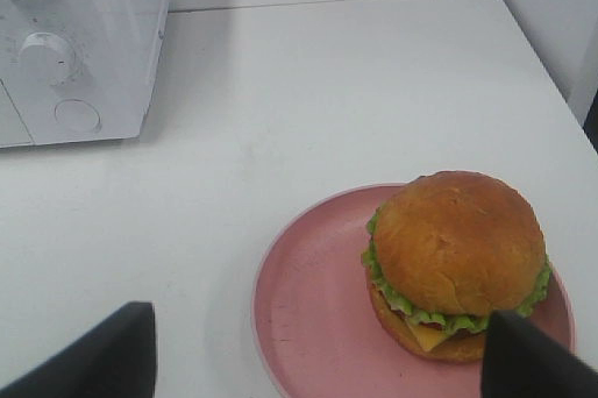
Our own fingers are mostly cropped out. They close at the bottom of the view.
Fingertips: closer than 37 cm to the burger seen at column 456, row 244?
Yep
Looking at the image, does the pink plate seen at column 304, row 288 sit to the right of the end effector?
Nope
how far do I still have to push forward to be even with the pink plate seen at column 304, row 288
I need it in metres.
0.265 m
